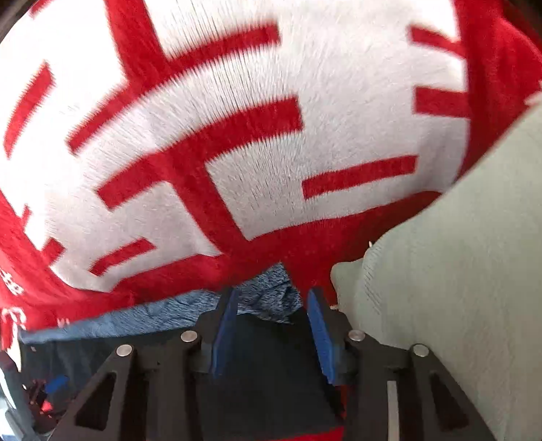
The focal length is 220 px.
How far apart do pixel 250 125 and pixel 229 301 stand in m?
0.09

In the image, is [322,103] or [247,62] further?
[322,103]

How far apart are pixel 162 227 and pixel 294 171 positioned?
10.1 centimetres

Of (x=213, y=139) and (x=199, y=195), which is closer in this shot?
(x=213, y=139)

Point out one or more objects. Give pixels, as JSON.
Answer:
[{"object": "pale grey-green cloth", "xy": [477, 280]}]

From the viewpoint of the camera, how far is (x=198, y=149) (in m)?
0.11

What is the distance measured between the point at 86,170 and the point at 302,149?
0.443ft

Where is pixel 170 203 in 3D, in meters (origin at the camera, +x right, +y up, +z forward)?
(-0.066, 0.012, 0.136)

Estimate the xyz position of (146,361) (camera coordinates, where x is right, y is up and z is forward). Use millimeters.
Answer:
(-48, -53, 63)

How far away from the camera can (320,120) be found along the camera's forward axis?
0.11 m

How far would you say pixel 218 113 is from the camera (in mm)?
102

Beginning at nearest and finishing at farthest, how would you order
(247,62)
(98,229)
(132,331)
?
(247,62) → (98,229) → (132,331)

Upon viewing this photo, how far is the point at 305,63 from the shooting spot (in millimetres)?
88

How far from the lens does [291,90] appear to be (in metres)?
0.10

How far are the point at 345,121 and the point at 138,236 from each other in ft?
0.54

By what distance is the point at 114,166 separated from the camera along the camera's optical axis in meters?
0.11

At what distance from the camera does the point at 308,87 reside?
0.10 metres

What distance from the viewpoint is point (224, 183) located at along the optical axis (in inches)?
5.24
